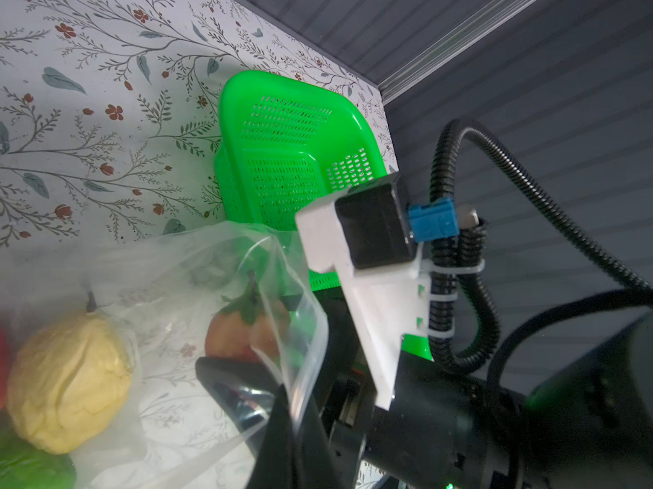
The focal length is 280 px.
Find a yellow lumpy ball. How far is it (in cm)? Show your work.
Pixel: (70, 380)
Edges: (36, 334), (98, 434)
Apparent size = √((98 - 36)² + (434 - 334)²) = 118 px
Physical size ≈ 6.7 cm
Distance = focal length · physical size / apparent size = 280 · 6.7 / 118 = 15.9 cm
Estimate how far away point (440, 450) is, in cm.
12.3
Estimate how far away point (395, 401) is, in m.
0.13
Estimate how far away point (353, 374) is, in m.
0.13
